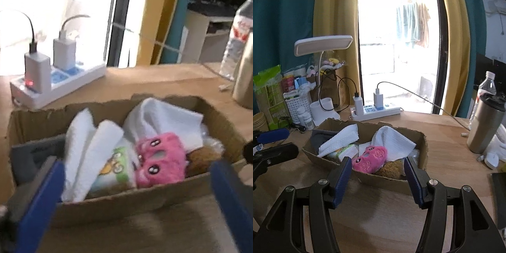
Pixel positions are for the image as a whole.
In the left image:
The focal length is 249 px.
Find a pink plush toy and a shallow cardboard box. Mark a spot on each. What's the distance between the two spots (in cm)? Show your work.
Pink plush toy: at (161, 159), depth ≈ 24.8 cm
Shallow cardboard box: at (137, 204), depth ≈ 22.2 cm
Gap in the image plane ≈ 4.5 cm
Depth gap = 24.8 − 22.2 = 2.6 cm
Straight-line distance = √(gap in the image plane² + depth gap²) = √(4.5² + 2.6²) = 5.2 cm
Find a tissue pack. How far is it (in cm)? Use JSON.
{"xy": [114, 173], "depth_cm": 21.8}
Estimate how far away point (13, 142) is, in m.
0.240
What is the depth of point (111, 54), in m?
1.408
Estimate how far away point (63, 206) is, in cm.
17.8
